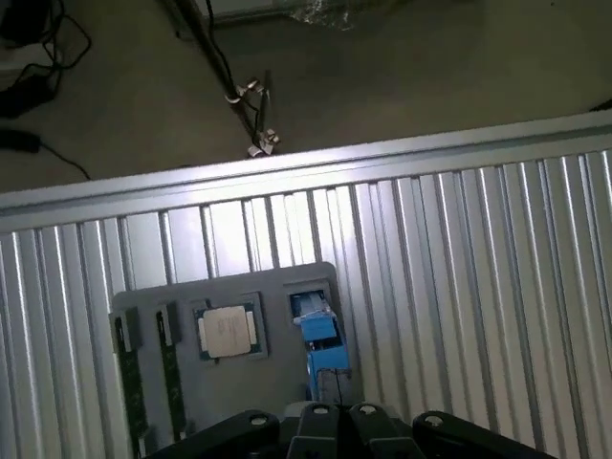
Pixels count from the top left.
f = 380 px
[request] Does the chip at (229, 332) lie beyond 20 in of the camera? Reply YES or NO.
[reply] NO.
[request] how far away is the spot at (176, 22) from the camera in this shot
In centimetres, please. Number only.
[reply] 115
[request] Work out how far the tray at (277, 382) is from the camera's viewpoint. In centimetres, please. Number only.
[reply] 34
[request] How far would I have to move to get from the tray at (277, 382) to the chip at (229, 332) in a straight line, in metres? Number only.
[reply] 0.06
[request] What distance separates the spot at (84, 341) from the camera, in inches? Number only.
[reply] 14
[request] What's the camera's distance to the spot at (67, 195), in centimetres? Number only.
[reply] 35
